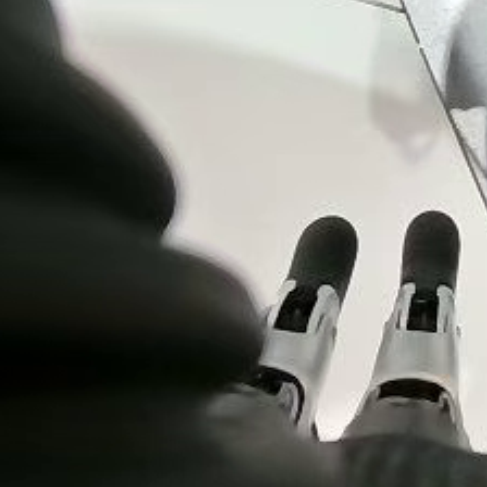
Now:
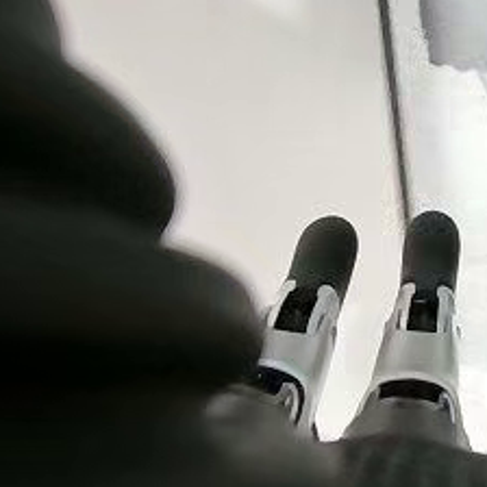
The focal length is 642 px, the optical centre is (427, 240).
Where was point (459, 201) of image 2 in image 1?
out of view
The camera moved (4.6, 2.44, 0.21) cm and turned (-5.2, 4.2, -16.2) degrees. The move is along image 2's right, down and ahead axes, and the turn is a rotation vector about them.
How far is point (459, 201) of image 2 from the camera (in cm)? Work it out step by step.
Same point in image 1: out of view, so can't triangulate
Depth ≈ 58.2 cm
